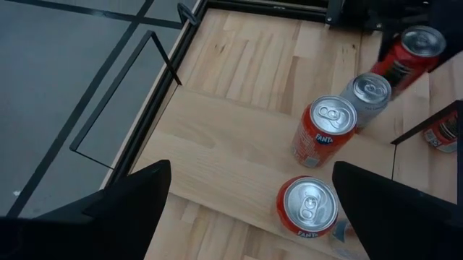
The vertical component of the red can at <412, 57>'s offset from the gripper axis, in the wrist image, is 0.04 m up.
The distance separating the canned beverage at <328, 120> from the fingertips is 0.20 m.
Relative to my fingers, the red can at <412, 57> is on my right.
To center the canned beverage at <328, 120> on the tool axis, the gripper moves 0.10 m right and 0.03 m down.
